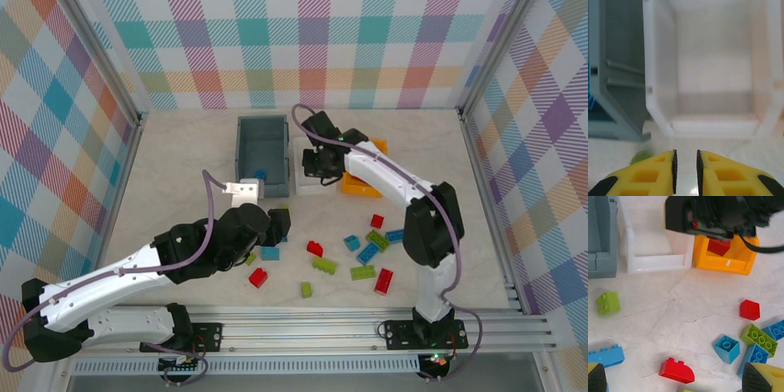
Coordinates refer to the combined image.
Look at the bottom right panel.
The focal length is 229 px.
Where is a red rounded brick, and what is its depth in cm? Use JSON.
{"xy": [677, 370], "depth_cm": 33.3}
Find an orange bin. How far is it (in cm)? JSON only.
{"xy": [722, 262], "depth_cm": 44.9}
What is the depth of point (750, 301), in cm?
45.2
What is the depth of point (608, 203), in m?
0.325
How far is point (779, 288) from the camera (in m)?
0.529
